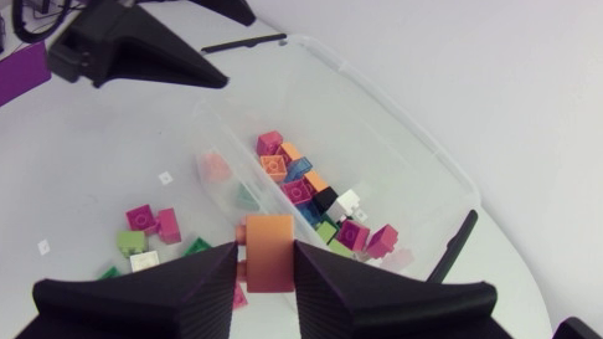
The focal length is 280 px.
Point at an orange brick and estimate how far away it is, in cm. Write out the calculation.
Position in the image: (271, 251)
Opposite edges: (264, 213), (266, 292)
Size in pixels = sqrt((266 - 264)^2 + (292 - 213)^2) = 79 px
Actual size: about 3.0 cm
Depth = focal length * actual size / size in pixels = 280 * 3.0 / 79 = 10.6 cm
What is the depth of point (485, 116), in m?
0.411
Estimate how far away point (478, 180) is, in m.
0.476
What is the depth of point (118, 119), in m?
0.411
